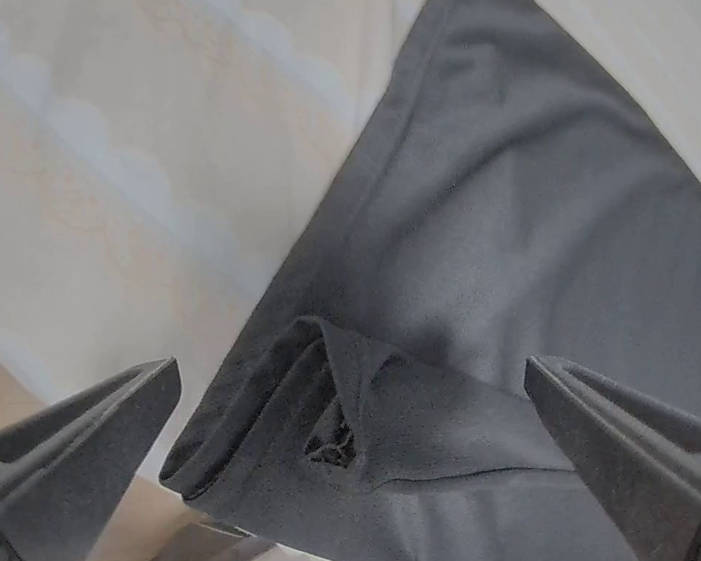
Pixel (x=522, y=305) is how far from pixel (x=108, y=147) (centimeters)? roughly 18 cm
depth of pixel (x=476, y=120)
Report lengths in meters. roughly 0.16 m
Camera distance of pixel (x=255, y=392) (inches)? roughly 5 in
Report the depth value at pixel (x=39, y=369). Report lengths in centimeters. roughly 11 cm
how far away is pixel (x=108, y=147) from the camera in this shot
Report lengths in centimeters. roughly 11 cm
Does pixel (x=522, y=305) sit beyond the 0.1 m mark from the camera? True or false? true
